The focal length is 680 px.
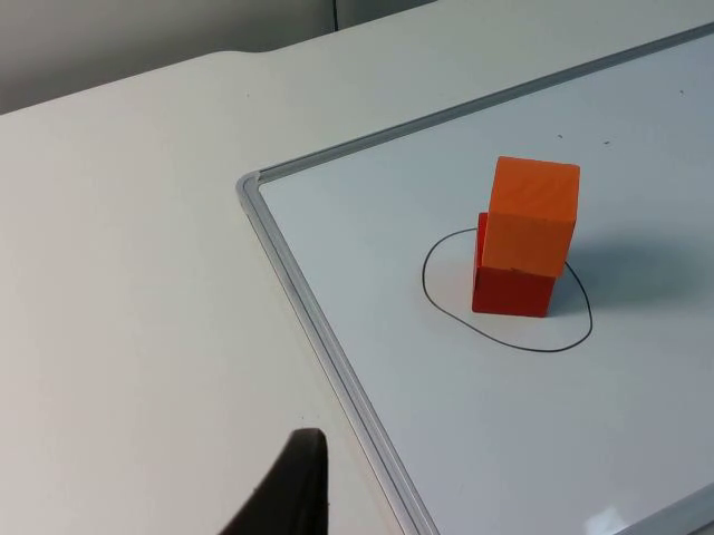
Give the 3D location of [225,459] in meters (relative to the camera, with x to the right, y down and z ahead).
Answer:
(-0.082, 0.109, 0.417)

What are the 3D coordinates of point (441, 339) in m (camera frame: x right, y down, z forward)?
(0.054, 0.040, 0.461)

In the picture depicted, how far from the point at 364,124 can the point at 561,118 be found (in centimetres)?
17.7

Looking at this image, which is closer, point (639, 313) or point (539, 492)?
point (539, 492)

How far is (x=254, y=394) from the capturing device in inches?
17.59

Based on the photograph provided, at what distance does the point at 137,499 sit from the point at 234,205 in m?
0.26

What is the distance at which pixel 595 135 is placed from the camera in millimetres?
592

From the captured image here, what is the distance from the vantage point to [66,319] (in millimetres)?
502

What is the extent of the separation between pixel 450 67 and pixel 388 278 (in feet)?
0.95

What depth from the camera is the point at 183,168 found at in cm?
61.0

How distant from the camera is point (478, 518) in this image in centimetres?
38.1

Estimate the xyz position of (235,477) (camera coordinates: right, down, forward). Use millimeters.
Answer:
(-74, 118, 409)

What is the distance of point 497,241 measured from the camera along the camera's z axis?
0.41 m

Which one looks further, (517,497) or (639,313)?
(639,313)

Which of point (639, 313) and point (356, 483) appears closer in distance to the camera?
point (356, 483)

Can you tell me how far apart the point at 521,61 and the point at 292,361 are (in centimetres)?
40.6

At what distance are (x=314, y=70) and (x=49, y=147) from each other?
265 millimetres

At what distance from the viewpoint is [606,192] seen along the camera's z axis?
0.54 m

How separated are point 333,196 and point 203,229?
4.27 inches

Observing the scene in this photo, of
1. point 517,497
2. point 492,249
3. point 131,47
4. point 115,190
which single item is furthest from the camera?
point 131,47

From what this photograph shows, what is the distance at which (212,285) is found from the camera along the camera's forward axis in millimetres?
513

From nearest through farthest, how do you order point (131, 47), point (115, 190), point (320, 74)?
point (115, 190) < point (320, 74) < point (131, 47)

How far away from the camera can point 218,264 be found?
528mm
